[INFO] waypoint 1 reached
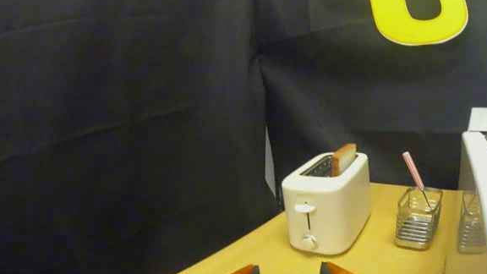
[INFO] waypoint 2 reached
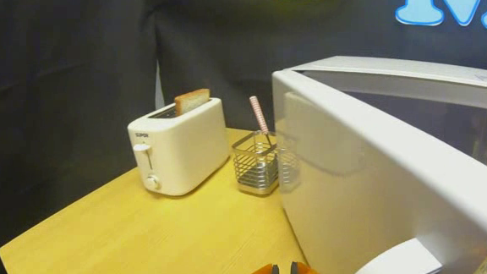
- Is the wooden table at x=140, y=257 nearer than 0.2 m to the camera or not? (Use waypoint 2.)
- No.
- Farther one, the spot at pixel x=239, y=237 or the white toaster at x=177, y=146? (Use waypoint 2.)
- The white toaster at x=177, y=146.
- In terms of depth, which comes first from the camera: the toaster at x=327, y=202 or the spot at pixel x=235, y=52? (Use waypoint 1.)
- The toaster at x=327, y=202.
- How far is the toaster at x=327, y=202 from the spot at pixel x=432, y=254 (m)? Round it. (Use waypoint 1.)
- About 0.22 m.
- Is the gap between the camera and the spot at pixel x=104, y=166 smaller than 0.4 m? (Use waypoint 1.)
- No.
